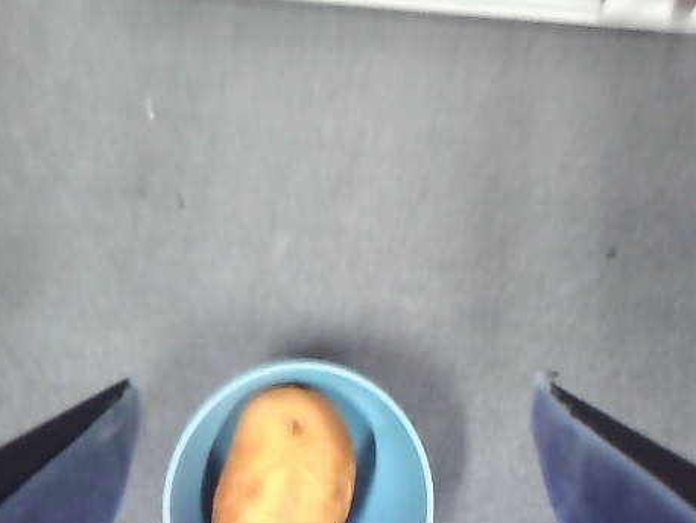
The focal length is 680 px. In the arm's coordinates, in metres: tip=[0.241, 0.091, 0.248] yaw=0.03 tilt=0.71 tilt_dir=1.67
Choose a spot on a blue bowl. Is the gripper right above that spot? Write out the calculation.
Blue bowl: at (398, 508)
Where the gripper would land: (364, 463)
Gap right in the picture ≈ 0.016 m
Gap up in the picture ≈ -0.021 m
Picture right, in the arm's axes = (cos(yaw), sin(yaw)) = (cos(0.03), sin(0.03)) = (1.000, 0.030)
Picture up, in the arm's axes = (-sin(yaw), cos(yaw)) = (-0.030, 1.000)
Move = gap right * picture right + gap up * picture up = 0.016 * (1.000, 0.030) + (-0.021) * (-0.030, 1.000) = (0.017, -0.021) m
New position = tip + move = (0.241, 0.091) + (0.017, -0.021) = (0.258, 0.070) m
Length of the move = sqrt(0.017^2 + (-0.021)^2) = 0.027 m
Lined up (within 0.02 m)? 0.027 >= 0.02, so no
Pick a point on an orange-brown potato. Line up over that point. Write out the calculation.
Orange-brown potato: at (286, 490)
Where the gripper would land: (364, 463)
Gap right in the picture ≈ -0.032 m
Gap up in the picture ≈ -0.014 m
Picture right, in the arm's axes = (cos(yaw), sin(yaw)) = (cos(0.03), sin(0.03)) = (1.000, 0.030)
Picture up, in the arm's axes = (-sin(yaw), cos(yaw)) = (-0.030, 1.000)
Move = gap right * picture right + gap up * picture up = -0.032 * (1.000, 0.030) + (-0.014) * (-0.030, 1.000) = (-0.032, -0.015) m
New position = tip + move = (0.241, 0.091) + (-0.032, -0.015) = (0.209, 0.076) m
Length of the move = sqrt((-0.032)^2 + (-0.015)^2) = 0.035 m
Lined up already (within 0.02 m)? 0.035 >= 0.02, so no
